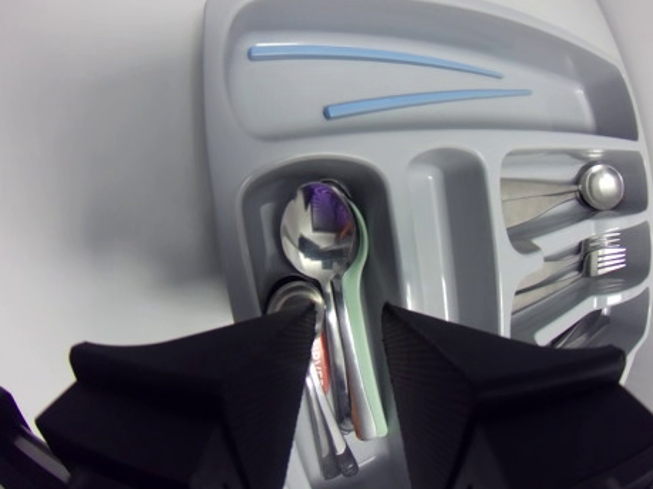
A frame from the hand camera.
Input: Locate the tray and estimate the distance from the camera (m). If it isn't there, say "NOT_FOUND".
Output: (x=238, y=73), 0.140 m
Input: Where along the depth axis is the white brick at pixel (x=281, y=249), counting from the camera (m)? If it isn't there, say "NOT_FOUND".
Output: NOT_FOUND
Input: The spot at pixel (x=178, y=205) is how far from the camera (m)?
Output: It's roughly 0.138 m from the lens.
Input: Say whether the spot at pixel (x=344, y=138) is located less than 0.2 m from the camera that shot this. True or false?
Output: True.
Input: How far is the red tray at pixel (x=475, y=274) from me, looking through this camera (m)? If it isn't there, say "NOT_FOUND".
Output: NOT_FOUND
